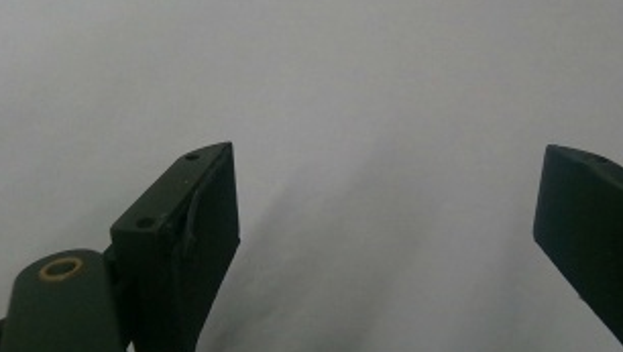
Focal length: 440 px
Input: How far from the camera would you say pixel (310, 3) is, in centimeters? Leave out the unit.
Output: 16.5
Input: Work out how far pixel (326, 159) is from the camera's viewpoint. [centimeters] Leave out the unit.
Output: 14.2
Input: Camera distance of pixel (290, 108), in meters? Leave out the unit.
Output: 0.147
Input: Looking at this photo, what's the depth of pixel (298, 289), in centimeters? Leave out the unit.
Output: 12.7
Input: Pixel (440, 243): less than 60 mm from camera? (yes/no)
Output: No
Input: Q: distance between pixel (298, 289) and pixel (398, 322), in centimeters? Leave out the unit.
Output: 3.0
